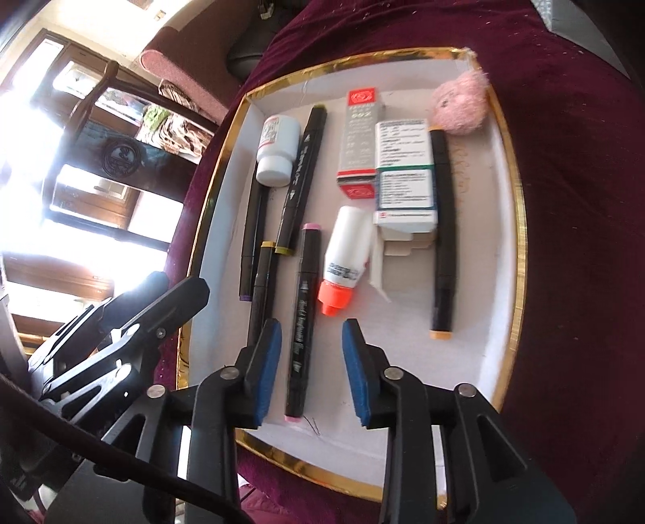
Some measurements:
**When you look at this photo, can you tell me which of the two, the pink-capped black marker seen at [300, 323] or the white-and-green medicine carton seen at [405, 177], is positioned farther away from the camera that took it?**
the pink-capped black marker

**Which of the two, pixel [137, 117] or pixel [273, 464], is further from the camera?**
pixel [137, 117]

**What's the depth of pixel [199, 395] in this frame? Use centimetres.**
about 6.5cm

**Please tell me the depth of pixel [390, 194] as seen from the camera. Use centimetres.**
about 13.0cm

